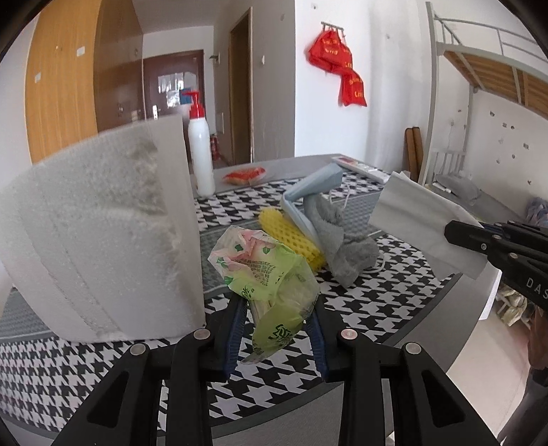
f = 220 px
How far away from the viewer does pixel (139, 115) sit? Approximately 8.5ft.
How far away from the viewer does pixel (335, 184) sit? Approximately 0.9ft.
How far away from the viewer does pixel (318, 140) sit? Approximately 4.9ft.
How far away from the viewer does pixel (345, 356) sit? Approximately 0.2ft.
